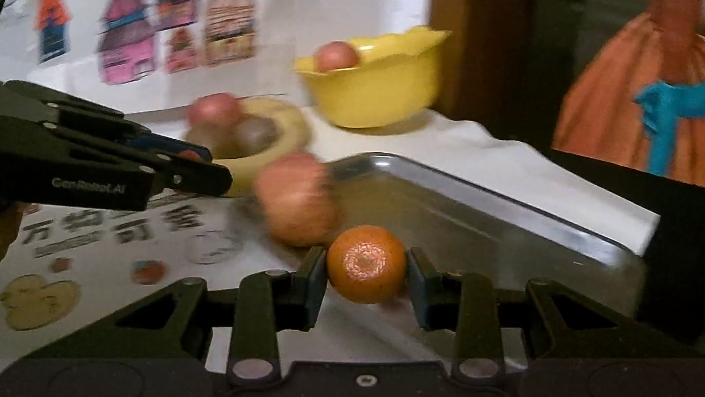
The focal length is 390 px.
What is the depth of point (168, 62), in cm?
42.4
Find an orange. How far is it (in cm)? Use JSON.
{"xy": [366, 264], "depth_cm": 13.1}
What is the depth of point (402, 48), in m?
0.576
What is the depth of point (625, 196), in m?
0.762
